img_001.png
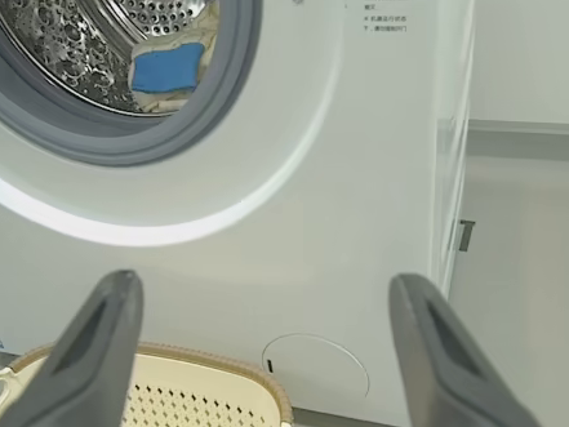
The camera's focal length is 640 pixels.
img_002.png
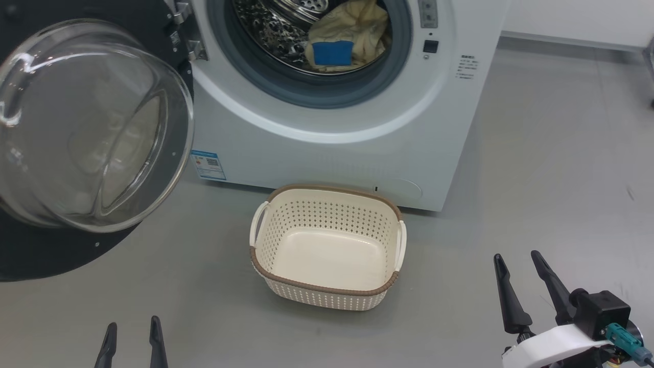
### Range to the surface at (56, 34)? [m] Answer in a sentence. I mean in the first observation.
The surface at (56, 34) has a depth from the camera of 0.65 m.

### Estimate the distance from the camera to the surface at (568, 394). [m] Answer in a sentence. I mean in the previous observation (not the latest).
Along the camera's viewing axis, the surface at (568, 394) is 0.70 m out.

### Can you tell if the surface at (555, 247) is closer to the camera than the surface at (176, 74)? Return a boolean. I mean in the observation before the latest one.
False

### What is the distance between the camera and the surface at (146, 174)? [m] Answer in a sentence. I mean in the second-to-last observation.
The distance between the lens and the surface at (146, 174) is 0.58 m.

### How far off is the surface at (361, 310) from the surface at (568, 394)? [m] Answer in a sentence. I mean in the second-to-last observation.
From the surface at (568, 394) to the surface at (361, 310) it is 0.30 m.

